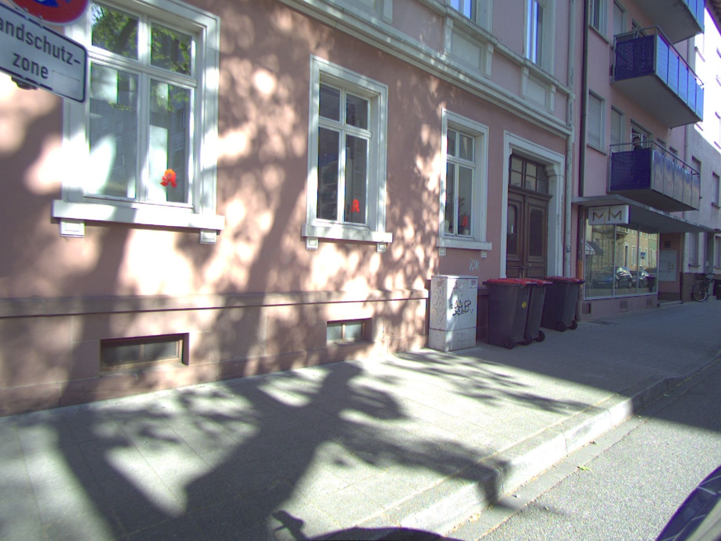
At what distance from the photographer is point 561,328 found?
9061 mm

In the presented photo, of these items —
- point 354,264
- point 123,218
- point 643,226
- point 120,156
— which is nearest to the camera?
point 123,218

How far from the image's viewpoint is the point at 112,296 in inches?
153

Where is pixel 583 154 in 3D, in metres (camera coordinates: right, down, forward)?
(5.18, -2.60, 10.49)

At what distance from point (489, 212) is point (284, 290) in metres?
4.44

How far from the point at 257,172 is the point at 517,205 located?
6.08 metres

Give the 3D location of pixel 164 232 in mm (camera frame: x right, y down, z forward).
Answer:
(-1871, -345, 4229)

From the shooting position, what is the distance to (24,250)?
3.52m

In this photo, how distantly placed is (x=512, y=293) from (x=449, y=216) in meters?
1.70

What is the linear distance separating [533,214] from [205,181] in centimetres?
728

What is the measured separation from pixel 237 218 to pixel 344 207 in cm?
223

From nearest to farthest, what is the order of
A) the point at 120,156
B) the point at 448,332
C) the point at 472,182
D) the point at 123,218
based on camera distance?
the point at 123,218, the point at 120,156, the point at 448,332, the point at 472,182

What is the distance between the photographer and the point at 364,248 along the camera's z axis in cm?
597

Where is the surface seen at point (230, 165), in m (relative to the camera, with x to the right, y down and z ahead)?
(-1.36, -1.06, 4.66)

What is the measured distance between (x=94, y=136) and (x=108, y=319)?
5.97ft

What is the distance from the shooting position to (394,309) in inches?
249

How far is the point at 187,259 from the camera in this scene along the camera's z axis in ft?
14.5

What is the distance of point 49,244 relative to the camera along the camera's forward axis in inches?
143

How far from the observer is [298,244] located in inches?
209

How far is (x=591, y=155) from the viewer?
10.8 meters

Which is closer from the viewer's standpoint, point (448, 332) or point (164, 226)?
point (164, 226)

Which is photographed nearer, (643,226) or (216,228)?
(216,228)

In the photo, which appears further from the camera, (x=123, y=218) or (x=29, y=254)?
(x=123, y=218)
